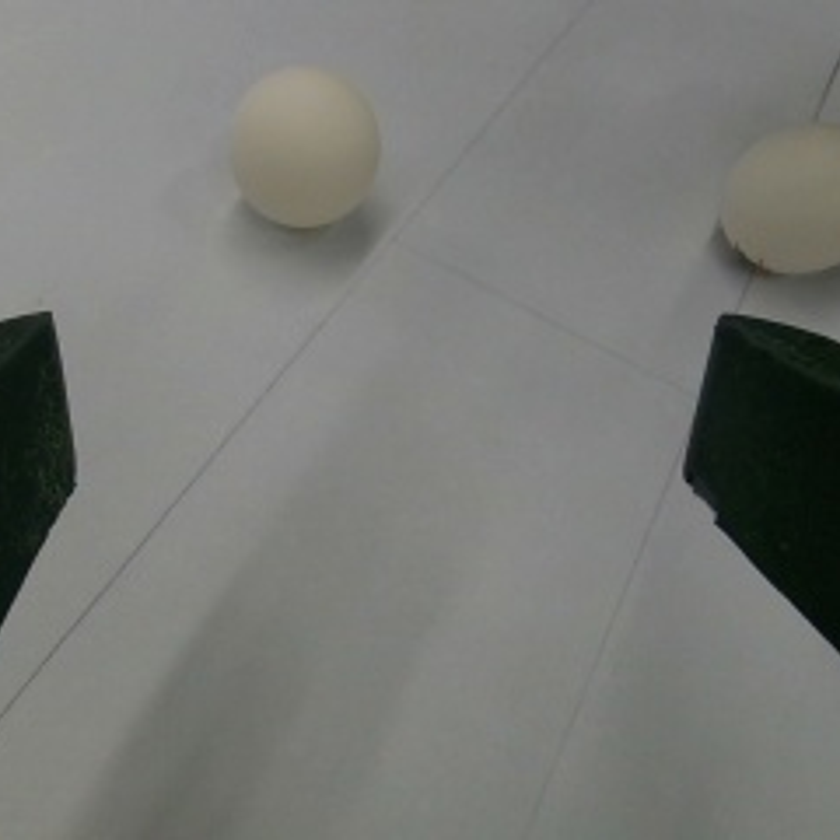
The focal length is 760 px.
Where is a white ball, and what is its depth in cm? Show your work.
Location: (302, 148)
Edge pixels: (306, 68), (306, 225)
Apparent span = 225 - 68 = 157 px
Actual span ≈ 3.8 cm
Depth = focal length × actual span / apparent span = 760 × 3.8 / 157 = 18.4 cm
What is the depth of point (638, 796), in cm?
13.9
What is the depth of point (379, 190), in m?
0.225
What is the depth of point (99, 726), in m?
0.136
